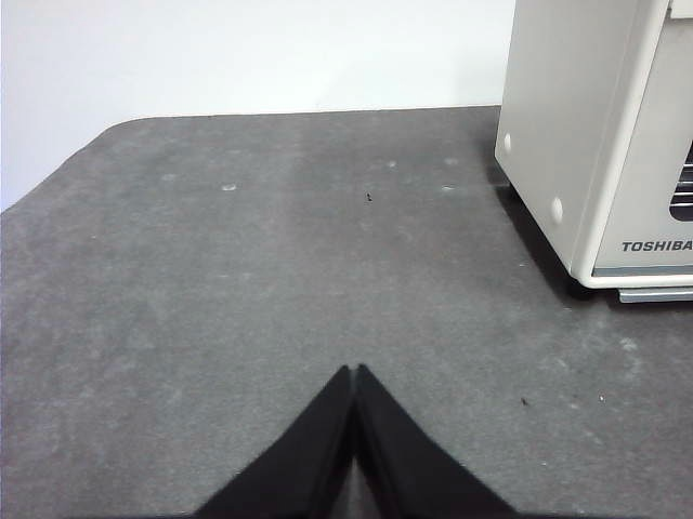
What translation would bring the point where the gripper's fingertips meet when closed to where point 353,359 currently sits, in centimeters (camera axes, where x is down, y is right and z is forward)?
(3.0, -0.2, 17.0)

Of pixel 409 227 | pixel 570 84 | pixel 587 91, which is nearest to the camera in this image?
pixel 587 91

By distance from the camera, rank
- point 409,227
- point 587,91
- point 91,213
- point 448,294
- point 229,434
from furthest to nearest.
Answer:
1. point 91,213
2. point 409,227
3. point 448,294
4. point 587,91
5. point 229,434

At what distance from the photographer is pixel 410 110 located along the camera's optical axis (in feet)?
2.31

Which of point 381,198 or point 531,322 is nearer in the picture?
point 531,322

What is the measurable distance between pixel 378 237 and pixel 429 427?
193 mm

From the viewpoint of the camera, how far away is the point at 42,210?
18.62 inches

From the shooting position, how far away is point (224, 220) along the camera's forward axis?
44.5 centimetres

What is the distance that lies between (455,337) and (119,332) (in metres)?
0.22

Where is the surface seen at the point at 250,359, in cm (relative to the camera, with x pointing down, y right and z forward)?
(6.0, -6.3, 29.7)

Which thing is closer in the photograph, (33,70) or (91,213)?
(91,213)

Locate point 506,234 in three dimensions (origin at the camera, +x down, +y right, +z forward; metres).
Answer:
(-0.022, 0.126, 0.410)

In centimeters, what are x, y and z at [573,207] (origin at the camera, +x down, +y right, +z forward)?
(-3.3, 13.4, 30.3)

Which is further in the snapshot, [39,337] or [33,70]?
[33,70]

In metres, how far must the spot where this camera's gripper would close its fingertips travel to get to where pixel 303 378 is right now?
0.17

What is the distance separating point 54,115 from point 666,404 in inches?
31.12

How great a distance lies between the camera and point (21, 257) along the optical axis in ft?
1.31

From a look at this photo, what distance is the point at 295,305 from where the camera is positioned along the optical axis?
0.34m

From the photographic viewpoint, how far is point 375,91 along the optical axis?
698 millimetres

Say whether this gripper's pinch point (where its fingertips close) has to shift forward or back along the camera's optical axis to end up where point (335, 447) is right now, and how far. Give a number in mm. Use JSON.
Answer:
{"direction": "back", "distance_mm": 32}

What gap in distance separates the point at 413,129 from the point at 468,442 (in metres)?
0.47

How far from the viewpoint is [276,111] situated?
27.94 inches

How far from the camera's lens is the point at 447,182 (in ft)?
1.64

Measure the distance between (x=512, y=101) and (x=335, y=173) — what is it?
0.20 meters

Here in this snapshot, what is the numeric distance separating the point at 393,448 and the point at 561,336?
0.26 m

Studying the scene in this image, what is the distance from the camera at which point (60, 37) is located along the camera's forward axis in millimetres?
647

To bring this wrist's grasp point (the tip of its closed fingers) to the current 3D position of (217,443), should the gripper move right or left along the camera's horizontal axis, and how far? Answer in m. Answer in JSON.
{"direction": "left", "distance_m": 0.070}
